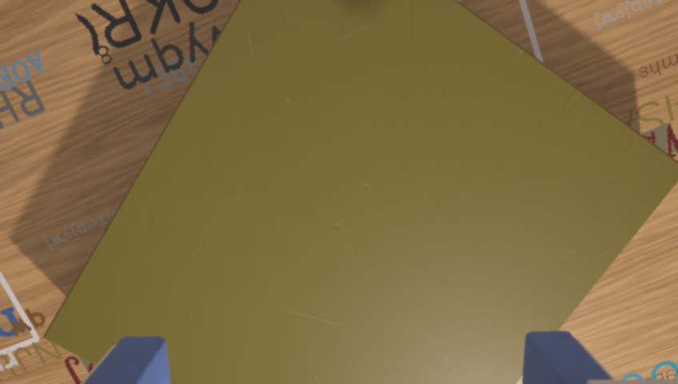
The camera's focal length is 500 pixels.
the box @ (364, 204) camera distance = 175 mm.
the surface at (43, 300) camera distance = 206 mm.
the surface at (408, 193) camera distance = 174 mm.
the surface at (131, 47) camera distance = 186 mm.
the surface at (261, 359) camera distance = 186 mm.
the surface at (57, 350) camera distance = 211 mm.
